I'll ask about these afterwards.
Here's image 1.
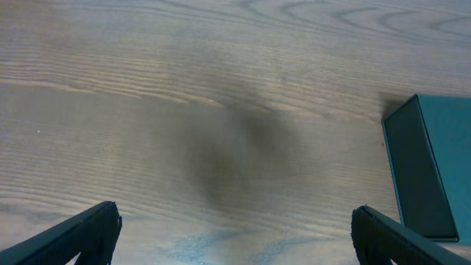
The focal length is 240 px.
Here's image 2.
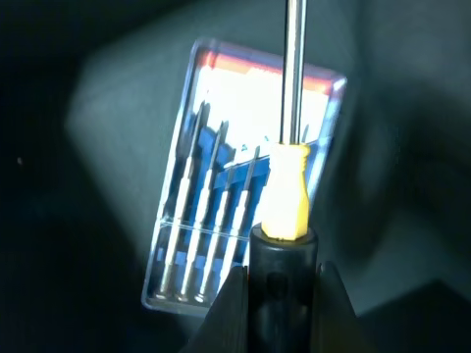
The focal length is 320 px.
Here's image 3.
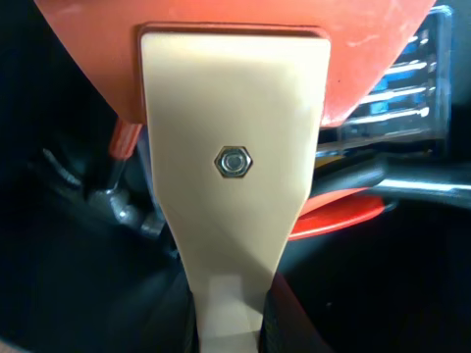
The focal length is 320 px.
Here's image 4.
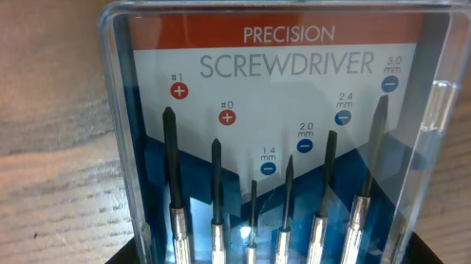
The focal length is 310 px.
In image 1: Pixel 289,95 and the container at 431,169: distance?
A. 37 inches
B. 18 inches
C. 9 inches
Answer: C.
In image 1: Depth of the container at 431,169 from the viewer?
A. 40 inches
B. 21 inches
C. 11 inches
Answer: C.
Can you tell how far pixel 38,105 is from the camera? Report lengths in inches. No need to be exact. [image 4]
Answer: 3 inches
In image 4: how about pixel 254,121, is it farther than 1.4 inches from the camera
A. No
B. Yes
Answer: B.
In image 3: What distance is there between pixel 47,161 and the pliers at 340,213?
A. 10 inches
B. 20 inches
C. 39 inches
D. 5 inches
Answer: D.
